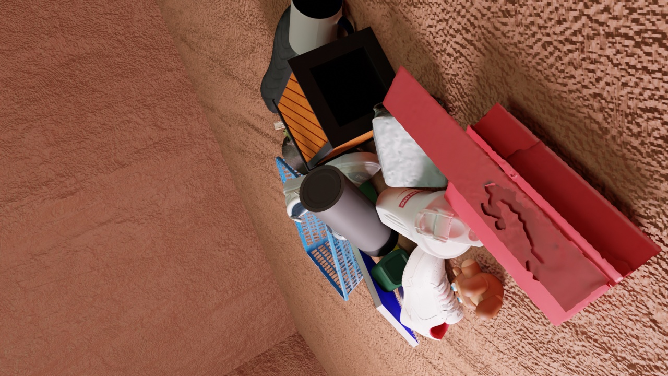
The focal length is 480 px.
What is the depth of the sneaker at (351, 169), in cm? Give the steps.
Opposite edges: (286, 209), (376, 155)
Physical span across the view: about 20.2 cm
Span in the image = sqrt((376 - 286)^2 + (209 - 155)^2) = 105 px
Distance = focal length * physical span / span in the image = 480 * 20.2 / 105 = 92.3 cm
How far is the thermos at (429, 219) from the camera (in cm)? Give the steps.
Opposite edges: (388, 187), (476, 246)
Physical span across the view: about 16.3 cm
Span in the image = sqrt((476 - 388)^2 + (246 - 187)^2) = 106 px
Distance = focal length * physical span / span in the image = 480 * 16.3 / 106 = 73.8 cm
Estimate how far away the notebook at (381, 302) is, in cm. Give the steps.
Opposite edges: (363, 252), (409, 344)
Physical span across the view: about 22.0 cm
Span in the image = sqrt((409 - 363)^2 + (344 - 252)^2) = 103 px
Distance = focal length * physical span / span in the image = 480 * 22.0 / 103 = 102.5 cm
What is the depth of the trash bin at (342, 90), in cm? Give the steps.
Opposite edges: (283, 123), (392, 68)
Physical span across the view: about 19.6 cm
Span in the image = sqrt((392 - 283)^2 + (123 - 68)^2) = 122 px
Distance = focal length * physical span / span in the image = 480 * 19.6 / 122 = 77.1 cm
